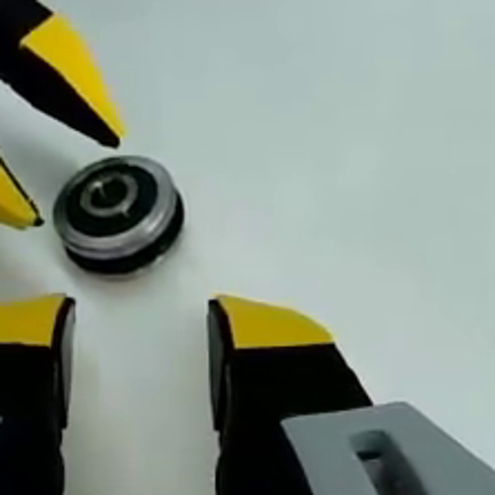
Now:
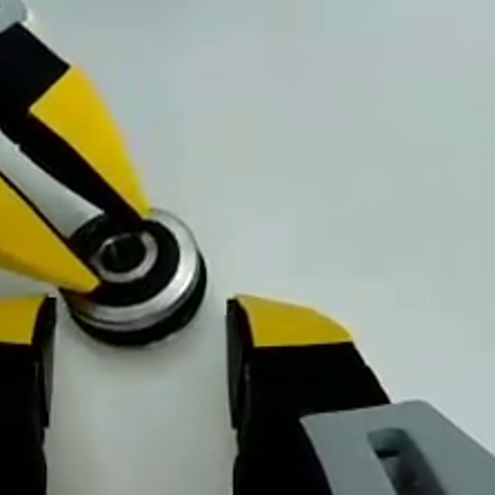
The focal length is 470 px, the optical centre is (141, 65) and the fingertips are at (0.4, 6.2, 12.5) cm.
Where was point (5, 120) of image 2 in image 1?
out of view
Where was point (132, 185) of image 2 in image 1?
[107, 107]
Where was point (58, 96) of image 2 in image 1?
[46, 32]
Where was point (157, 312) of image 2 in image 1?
[138, 239]
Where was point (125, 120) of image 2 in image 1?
[104, 62]
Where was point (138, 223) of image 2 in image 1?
[120, 162]
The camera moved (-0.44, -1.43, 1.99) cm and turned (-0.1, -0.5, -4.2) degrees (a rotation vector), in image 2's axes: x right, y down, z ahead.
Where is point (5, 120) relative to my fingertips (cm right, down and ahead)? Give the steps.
Match in image 1: out of view, so can't triangulate
Depth ≈ 13.7 cm
Right of the camera ≈ -4.1 cm
Down from the camera ≈ 1.7 cm
Offset = (right, down, depth) − fingertips = (-4.1, 1.7, 13.7) − (0.4, 6.2, 12.5) = (-4.5, -4.5, 1.2) cm
Between the fingers? no
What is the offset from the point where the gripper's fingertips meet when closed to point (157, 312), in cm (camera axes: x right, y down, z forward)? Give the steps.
Match in image 1: (138, 239)
Lens distortion: too large to triangulate
Depth ≈ 11.0 cm
Right of the camera ≈ 0.4 cm
Down from the camera ≈ 6.4 cm
Offset = (right, down, depth) − fingertips = (0.4, 6.4, 11.0) − (0.4, 6.2, 12.5) = (0.0, 0.2, -1.5) cm
Between the fingers? yes
